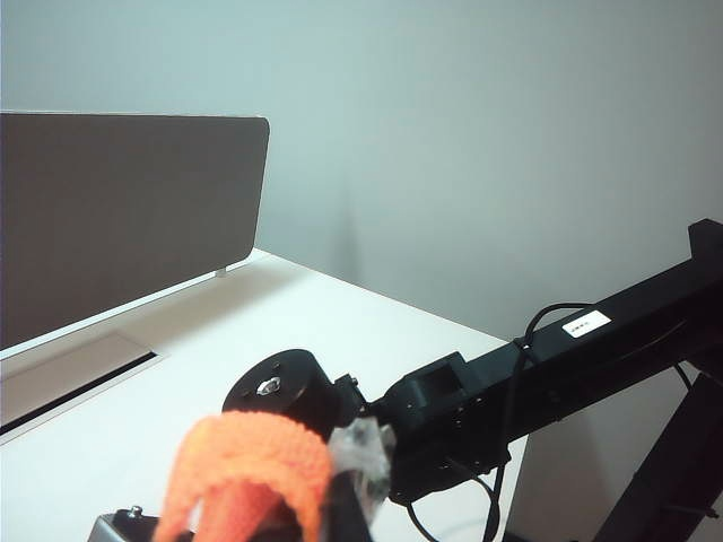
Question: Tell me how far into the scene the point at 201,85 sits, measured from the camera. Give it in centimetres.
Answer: 147.9 cm.

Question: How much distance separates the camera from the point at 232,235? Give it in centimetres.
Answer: 108.8 cm.

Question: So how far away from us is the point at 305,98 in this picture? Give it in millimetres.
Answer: 1359 mm.

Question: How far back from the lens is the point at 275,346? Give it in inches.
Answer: 35.5 in.

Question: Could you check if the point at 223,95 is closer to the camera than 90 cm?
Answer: No.

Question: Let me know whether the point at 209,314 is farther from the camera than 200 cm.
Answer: No.

